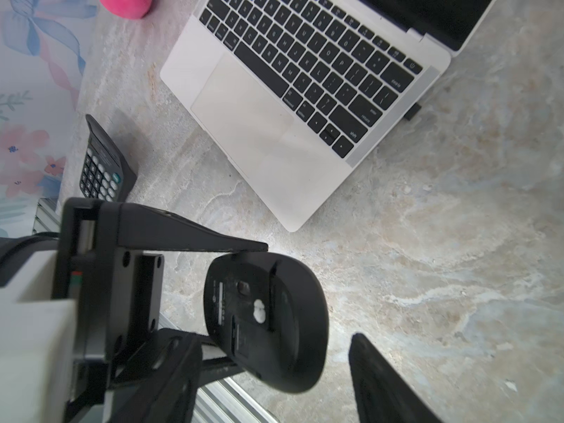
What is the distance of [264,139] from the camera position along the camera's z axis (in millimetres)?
285

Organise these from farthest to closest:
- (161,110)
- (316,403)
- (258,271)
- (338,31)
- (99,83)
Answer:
(99,83) → (161,110) → (316,403) → (338,31) → (258,271)

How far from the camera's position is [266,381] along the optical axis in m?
0.109

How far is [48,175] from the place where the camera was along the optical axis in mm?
505

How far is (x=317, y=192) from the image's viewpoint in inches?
10.20

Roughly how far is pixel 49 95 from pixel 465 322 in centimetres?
74.2

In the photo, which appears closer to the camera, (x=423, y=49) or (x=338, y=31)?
(x=423, y=49)

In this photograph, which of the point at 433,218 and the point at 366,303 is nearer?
the point at 433,218

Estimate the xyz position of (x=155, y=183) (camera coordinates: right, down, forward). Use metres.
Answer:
(-0.197, -0.040, 0.366)

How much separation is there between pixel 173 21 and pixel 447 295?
1.564 ft

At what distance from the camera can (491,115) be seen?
20.8cm

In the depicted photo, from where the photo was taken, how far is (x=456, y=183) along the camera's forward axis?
0.715 feet

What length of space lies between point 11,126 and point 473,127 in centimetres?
71.6

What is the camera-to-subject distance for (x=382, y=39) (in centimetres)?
23.2

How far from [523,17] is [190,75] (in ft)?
1.152

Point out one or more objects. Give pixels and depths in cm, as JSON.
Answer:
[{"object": "wireless mouse receiver", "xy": [412, 111], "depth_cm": 22.7}, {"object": "black oval mouse", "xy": [283, 329], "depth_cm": 10.2}]

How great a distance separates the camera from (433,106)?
224 millimetres

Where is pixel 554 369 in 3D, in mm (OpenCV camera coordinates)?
(220, 119, 195)
